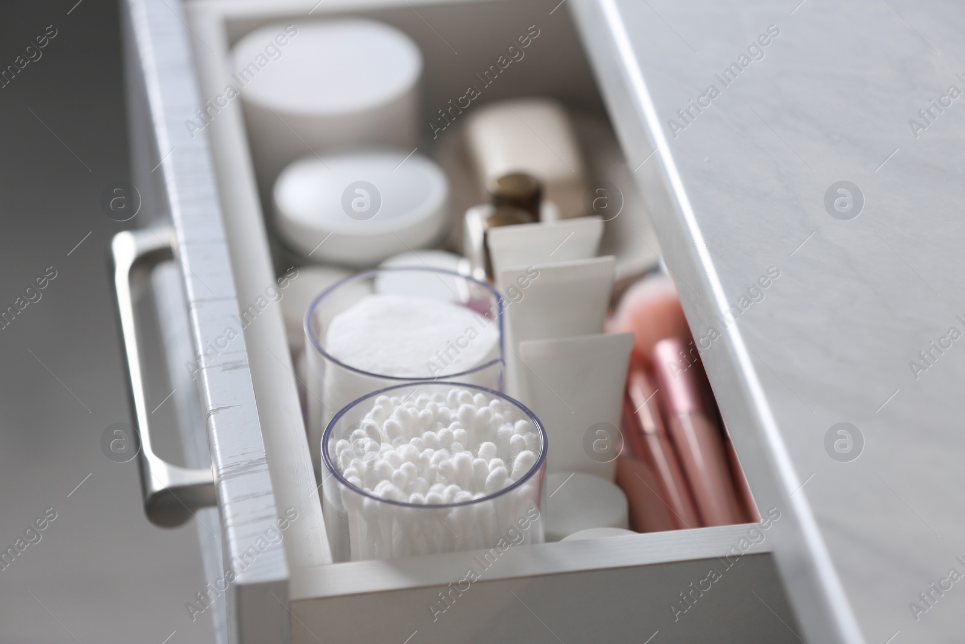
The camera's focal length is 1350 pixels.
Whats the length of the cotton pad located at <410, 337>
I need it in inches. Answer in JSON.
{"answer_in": 2.3}

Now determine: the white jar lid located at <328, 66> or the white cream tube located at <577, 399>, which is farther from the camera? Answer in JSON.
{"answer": "white jar lid"}

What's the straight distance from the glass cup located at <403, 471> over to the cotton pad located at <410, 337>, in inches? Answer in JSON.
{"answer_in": 3.4}

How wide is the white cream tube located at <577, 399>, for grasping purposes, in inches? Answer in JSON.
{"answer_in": 1.3}

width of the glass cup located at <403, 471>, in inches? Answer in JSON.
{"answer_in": 2.5}

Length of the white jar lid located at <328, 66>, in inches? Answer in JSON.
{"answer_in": 3.3}

